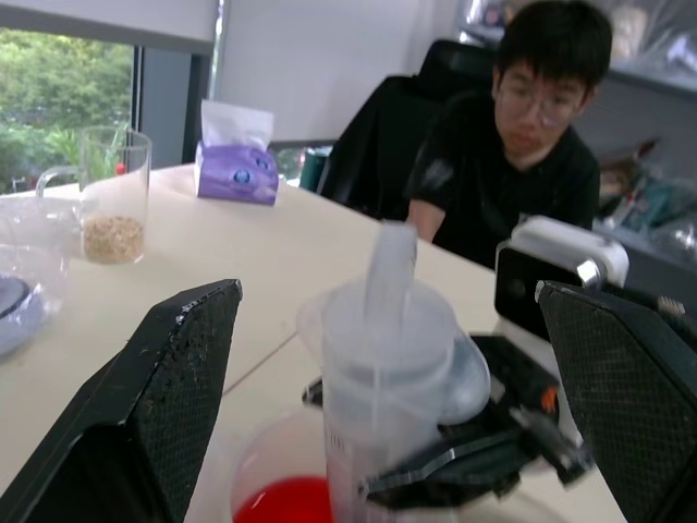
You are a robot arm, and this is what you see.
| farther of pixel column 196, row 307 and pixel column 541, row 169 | pixel column 541, row 169 |
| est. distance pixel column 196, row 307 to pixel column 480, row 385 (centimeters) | 10.3 |
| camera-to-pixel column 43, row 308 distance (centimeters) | 32.1 |
